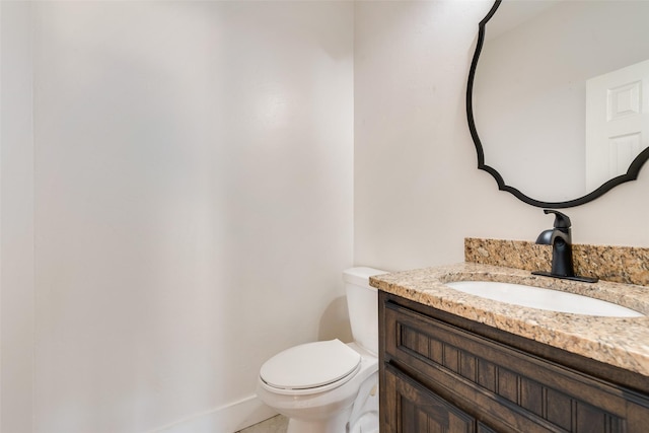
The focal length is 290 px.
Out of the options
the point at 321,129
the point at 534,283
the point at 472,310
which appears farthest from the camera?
the point at 321,129

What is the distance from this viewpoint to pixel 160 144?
52.7 inches

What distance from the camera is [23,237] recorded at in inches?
41.5

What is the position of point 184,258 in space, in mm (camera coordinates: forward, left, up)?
(1392, 679, -201)

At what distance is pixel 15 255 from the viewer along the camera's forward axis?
101cm

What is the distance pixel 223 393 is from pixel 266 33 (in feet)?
6.38

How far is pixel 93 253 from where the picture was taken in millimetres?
1212

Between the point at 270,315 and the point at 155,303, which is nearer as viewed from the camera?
the point at 155,303

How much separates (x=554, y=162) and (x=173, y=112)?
1592 mm

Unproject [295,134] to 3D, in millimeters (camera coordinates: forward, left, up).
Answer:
(1706, 171, 487)

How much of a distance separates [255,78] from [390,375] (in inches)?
60.2

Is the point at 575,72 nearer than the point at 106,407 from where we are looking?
Yes

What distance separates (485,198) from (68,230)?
1719mm

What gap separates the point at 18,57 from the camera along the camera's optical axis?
3.38 feet

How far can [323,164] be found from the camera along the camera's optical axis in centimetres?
181

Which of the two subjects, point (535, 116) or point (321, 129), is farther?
point (321, 129)

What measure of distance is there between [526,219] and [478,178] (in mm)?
253

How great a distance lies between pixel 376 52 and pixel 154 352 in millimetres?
1998

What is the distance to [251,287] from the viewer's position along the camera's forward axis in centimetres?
157

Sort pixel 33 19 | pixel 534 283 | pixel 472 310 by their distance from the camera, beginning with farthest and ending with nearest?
pixel 33 19 > pixel 534 283 > pixel 472 310

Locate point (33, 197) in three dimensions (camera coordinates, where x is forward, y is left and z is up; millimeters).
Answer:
(1109, 1120, 74)

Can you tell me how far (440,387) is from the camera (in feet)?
2.35

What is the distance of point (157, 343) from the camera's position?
133 cm
